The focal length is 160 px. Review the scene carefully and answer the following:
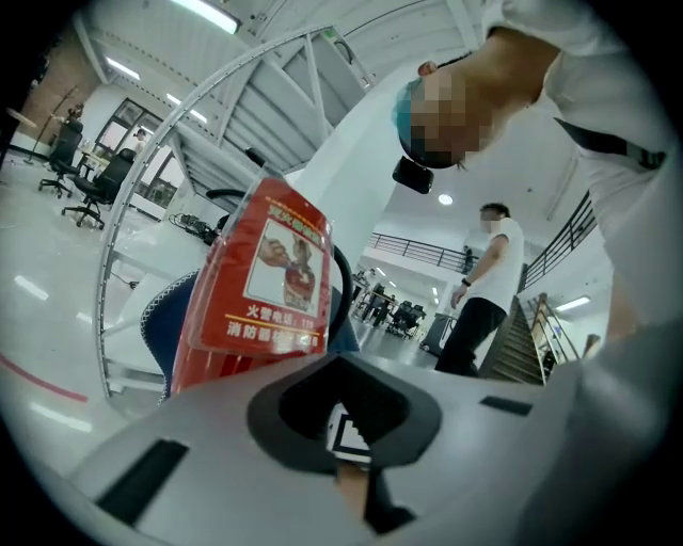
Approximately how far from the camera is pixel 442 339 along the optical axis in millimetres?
3098

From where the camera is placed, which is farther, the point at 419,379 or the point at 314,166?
the point at 314,166

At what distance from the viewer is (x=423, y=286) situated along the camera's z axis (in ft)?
16.777

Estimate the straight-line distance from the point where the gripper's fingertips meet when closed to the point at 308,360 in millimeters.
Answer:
34

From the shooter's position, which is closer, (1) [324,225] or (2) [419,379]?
(2) [419,379]

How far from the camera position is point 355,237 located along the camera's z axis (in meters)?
0.485

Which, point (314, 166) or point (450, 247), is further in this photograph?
point (450, 247)

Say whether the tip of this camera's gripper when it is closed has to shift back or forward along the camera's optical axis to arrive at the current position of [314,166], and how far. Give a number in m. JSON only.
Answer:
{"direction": "forward", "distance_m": 0.343}

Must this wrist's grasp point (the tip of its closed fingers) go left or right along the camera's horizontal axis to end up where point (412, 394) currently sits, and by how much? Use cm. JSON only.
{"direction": "right", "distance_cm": 2.3}

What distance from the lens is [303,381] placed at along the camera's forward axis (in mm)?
69

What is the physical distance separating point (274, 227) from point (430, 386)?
12.3 centimetres

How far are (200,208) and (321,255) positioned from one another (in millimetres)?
4412

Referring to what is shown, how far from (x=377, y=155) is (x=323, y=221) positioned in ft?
1.542

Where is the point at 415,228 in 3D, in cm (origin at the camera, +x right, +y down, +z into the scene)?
(289.4, -173.0, 574.6)

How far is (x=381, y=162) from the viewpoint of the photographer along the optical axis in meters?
0.463

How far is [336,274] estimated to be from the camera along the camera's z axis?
47.0 centimetres

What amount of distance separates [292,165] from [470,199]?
560.0cm

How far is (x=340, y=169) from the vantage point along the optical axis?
381mm

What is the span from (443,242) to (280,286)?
6.216 meters

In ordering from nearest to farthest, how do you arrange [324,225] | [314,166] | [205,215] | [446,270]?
[324,225] < [314,166] < [205,215] < [446,270]

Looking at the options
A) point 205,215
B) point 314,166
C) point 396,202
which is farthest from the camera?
point 396,202

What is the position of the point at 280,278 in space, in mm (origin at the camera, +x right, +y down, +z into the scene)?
(-36, 3, 93)

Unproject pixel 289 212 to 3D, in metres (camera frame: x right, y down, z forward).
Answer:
(-0.036, -0.043, 0.107)

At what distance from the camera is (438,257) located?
16.551 feet

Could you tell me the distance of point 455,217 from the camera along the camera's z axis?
16.060 feet

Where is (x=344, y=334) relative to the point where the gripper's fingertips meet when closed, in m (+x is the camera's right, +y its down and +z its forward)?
(0.001, 0.087, 0.247)

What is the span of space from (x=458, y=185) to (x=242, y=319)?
230.84 inches
